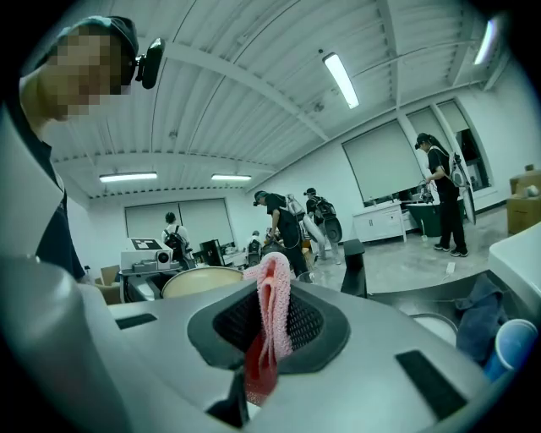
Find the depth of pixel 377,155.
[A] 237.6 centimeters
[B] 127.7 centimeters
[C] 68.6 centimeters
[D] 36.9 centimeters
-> [A] 237.6 centimeters
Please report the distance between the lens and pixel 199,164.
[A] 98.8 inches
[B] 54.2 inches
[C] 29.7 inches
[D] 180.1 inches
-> [A] 98.8 inches
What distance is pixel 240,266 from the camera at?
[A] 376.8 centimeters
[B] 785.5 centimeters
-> [A] 376.8 centimeters
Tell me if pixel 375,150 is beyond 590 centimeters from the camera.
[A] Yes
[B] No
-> [B] No
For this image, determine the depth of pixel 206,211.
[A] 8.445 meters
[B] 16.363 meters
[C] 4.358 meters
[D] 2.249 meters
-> [C] 4.358 meters
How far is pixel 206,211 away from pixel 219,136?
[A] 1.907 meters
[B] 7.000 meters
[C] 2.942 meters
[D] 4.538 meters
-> [C] 2.942 meters
